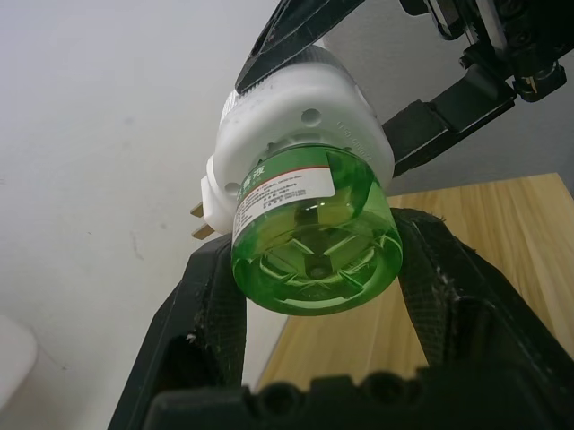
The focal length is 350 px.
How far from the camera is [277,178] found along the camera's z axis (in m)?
0.081

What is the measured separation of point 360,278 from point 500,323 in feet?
0.104

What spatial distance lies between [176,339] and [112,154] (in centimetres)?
23.6

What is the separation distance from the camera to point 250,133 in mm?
93

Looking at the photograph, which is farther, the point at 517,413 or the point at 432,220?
the point at 432,220

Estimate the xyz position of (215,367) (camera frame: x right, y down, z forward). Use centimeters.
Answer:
(-1.4, 2.9, 6.7)

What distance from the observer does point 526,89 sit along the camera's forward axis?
11.9 cm

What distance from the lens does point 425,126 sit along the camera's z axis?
13.3 cm

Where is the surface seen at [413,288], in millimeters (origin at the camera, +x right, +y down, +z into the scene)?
(29, 17, 81)

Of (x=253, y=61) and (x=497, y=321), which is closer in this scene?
(x=497, y=321)

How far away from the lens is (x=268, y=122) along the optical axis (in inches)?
3.59

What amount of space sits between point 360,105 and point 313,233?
1.55 inches

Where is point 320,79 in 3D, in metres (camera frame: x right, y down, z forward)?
(0.009, -0.035, 0.091)

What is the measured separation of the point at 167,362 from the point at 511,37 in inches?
5.10

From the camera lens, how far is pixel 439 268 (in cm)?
6.8

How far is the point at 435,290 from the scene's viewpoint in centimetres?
6.8

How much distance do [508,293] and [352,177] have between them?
0.127 feet

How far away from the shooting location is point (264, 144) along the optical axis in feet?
0.310

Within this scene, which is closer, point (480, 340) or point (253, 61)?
point (480, 340)

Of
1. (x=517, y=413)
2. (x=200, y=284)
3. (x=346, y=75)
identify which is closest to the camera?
(x=517, y=413)

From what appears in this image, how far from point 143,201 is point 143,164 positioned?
3.2 centimetres

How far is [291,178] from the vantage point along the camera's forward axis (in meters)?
0.079

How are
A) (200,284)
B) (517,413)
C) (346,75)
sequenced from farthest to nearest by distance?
1. (346,75)
2. (200,284)
3. (517,413)
